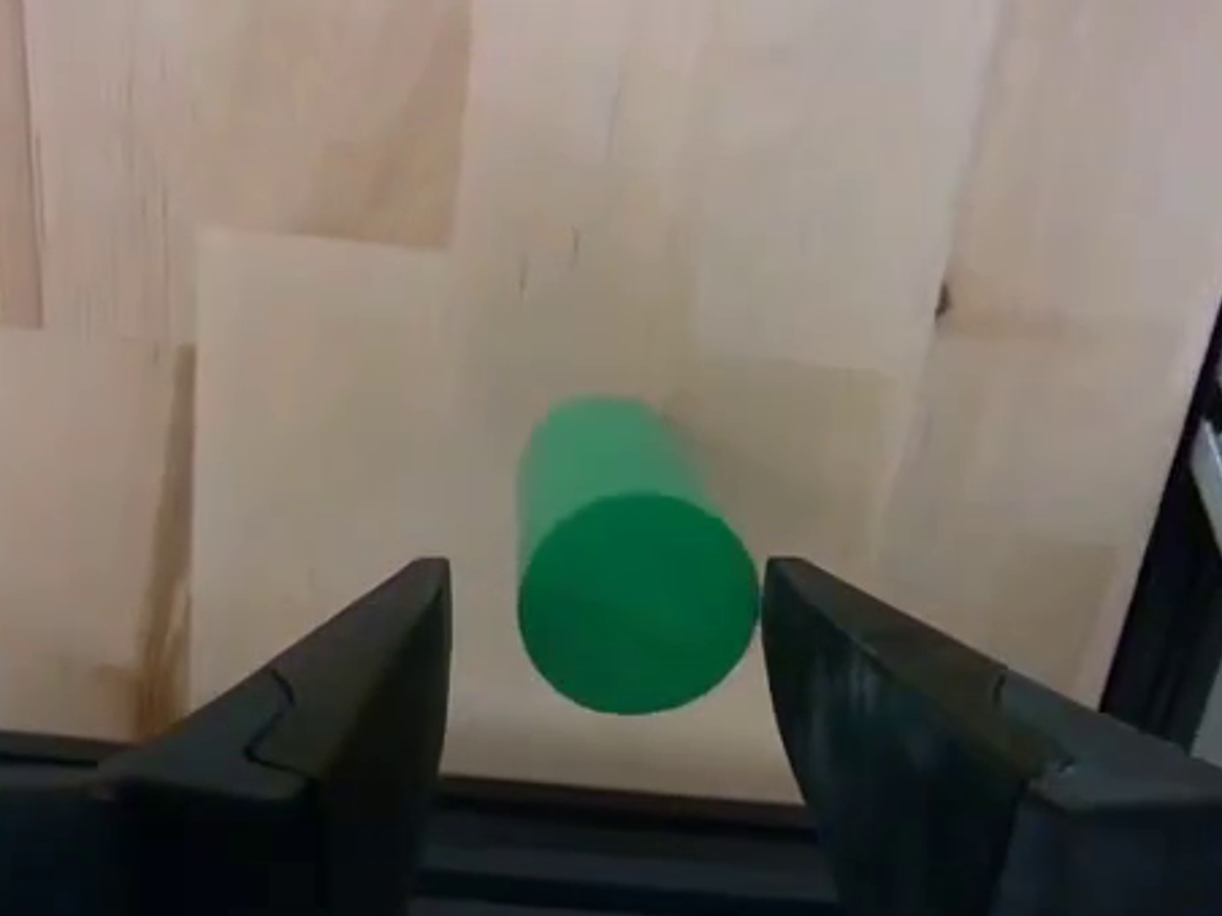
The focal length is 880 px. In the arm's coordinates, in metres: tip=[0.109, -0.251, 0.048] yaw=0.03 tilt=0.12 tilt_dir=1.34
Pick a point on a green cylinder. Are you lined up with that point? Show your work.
Green cylinder: pixel (635, 565)
Going straight down, the gripper lands at: (618, 601)
Error right in the image ≈ 0.001 m
Error up in the image ≈ 0.007 m
Image right, in the arm's axes = (cos(yaw), sin(yaw)) = (cos(0.03), sin(0.03)) = (1.000, 0.030)
Image up, in the arm's axes = (-sin(yaw), cos(yaw)) = (-0.030, 1.000)
Move = error right * image right + error up * image up = 0.001 * (1.000, 0.030) + 0.007 * (-0.030, 1.000) = (0.001, 0.007) m
Goal = tip + move = (0.109, -0.251) + (0.001, 0.007) = (0.110, -0.244) m
Distance to move = sqrt(0.001^2 + 0.007^2) = 0.007 m
Lined up (within 0.02 m)? 0.007 < 0.02, so yes
